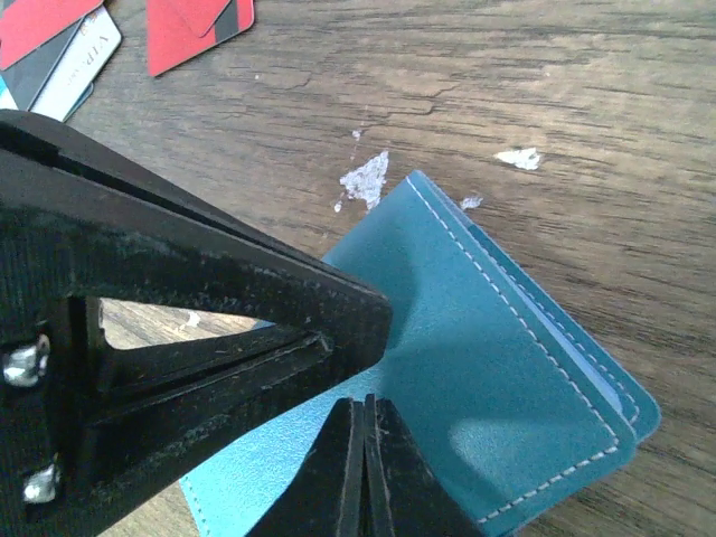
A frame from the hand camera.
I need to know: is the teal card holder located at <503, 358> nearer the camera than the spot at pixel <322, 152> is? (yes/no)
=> yes
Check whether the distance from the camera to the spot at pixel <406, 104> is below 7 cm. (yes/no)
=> no
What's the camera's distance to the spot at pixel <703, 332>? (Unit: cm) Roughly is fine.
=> 9
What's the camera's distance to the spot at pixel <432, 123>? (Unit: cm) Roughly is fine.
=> 12
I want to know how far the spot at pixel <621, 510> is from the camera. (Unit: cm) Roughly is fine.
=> 9
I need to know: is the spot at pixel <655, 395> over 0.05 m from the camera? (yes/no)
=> yes
